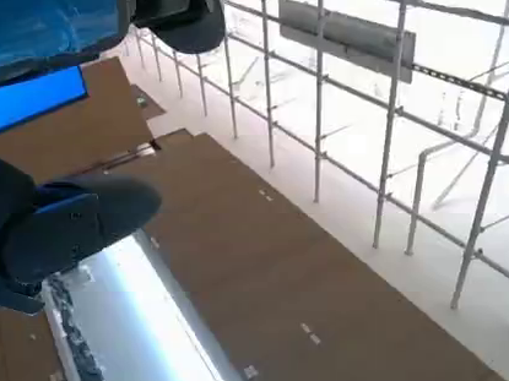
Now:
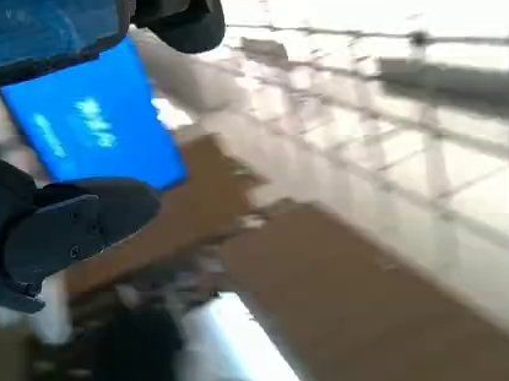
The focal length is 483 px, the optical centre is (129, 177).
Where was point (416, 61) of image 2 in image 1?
[311, 7]
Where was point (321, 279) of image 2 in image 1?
[207, 208]
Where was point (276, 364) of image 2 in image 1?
[158, 283]
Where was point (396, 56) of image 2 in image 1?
[294, 0]
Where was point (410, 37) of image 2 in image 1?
out of view
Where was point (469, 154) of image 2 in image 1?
[347, 102]
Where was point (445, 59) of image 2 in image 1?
[339, 8]
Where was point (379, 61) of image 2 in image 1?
[278, 2]
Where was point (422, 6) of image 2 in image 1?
out of view
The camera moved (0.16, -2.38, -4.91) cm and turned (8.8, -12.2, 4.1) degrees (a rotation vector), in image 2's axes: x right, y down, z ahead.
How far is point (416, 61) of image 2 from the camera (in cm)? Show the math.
Match in image 1: (311, 7)
Lens distortion: small
Corrected for the turn = (311, 7) rotated by (-8.8, 12.2, -4.1) degrees = (417, 57)
Parallax in y = 57 − 61 = -4 px, too small to triangulate
Depth by eye ≈ 290.6 cm
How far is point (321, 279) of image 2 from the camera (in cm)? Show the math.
Match in image 1: (207, 208)
Lens distortion: small
Corrected for the turn = (207, 208) rotated by (-8.8, 12.2, -4.1) degrees = (326, 278)
Parallax in x = 326 − 321 = 5 px, too small to triangulate
Depth by eye ≈ 283.5 cm
